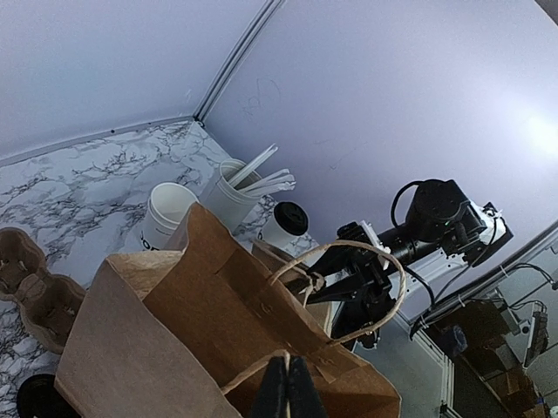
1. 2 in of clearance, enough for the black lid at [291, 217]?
No.
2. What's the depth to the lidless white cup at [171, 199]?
46.2 cm.
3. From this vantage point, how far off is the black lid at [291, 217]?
64.3 cm.
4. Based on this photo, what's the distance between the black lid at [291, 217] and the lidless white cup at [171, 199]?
27.3 cm.
